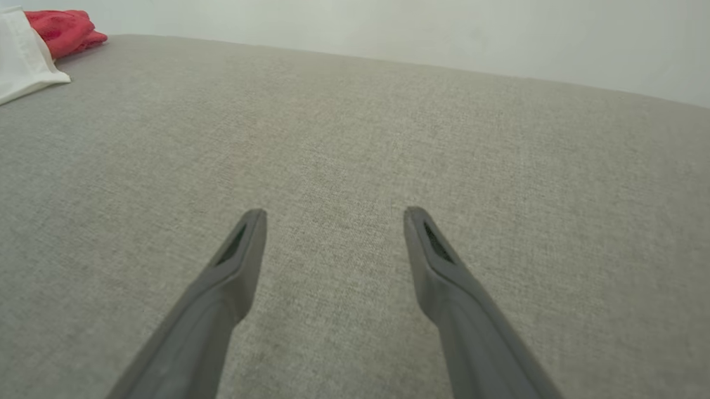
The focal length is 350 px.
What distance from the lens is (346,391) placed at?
0.105m

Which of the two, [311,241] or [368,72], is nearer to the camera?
[311,241]

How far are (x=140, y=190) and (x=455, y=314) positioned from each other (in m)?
0.169

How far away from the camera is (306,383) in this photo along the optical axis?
4.21 inches

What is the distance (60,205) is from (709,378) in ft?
0.912

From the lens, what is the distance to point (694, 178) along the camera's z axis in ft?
0.585

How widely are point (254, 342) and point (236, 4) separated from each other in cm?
61.4

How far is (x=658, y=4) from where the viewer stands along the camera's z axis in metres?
0.379

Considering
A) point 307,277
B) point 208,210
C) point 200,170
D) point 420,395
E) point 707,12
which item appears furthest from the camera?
point 707,12

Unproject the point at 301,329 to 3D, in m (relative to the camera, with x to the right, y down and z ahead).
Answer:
(-0.019, 0.046, 0.119)

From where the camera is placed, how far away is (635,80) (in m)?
0.427

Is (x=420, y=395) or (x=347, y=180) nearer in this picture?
(x=420, y=395)

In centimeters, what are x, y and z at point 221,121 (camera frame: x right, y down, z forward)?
(-8.9, -5.2, 22.5)

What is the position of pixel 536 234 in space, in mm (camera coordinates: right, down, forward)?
(77, 15, 147)

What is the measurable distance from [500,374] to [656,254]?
0.123 m

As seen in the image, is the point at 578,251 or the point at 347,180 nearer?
the point at 578,251

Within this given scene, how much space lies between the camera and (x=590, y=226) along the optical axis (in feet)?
0.493

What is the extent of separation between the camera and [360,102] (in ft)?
0.809

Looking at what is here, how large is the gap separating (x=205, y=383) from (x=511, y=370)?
58 mm

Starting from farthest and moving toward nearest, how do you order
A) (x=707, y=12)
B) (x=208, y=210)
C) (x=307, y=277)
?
(x=707, y=12) > (x=208, y=210) > (x=307, y=277)

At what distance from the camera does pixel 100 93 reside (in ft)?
0.886

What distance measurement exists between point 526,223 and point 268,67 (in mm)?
257

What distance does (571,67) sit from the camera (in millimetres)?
446
